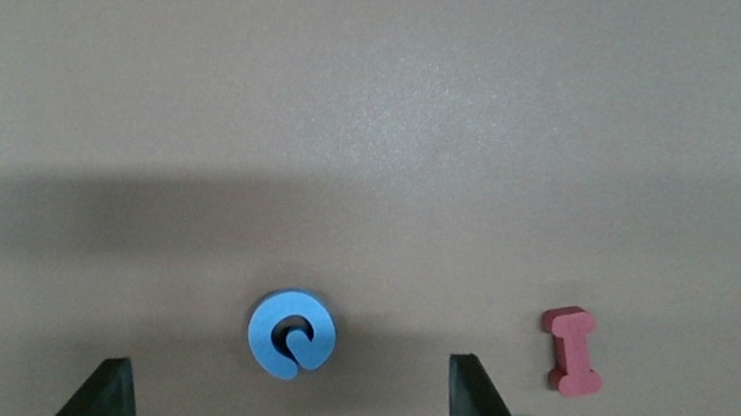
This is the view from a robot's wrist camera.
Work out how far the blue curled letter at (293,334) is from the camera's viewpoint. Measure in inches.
Roughly 7.8 inches from the viewpoint.
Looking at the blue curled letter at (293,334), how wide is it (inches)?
It measures about 1.3 inches.
